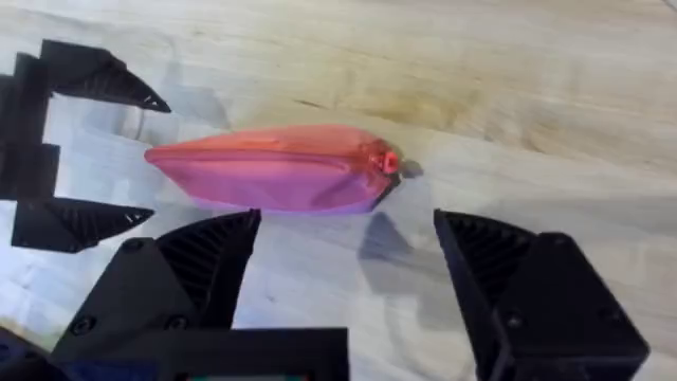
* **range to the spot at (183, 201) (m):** 0.451
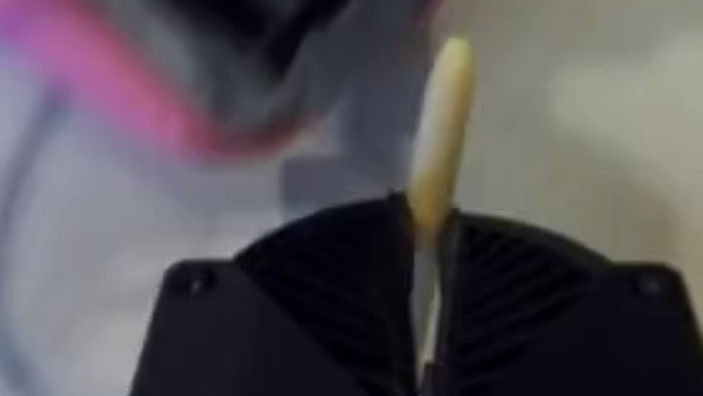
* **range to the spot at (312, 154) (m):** 0.263
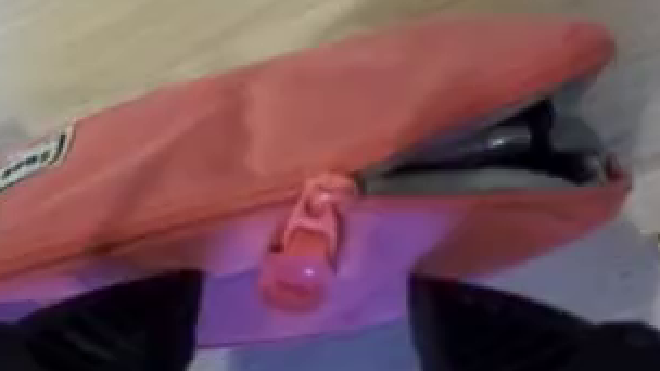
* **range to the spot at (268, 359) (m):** 0.290
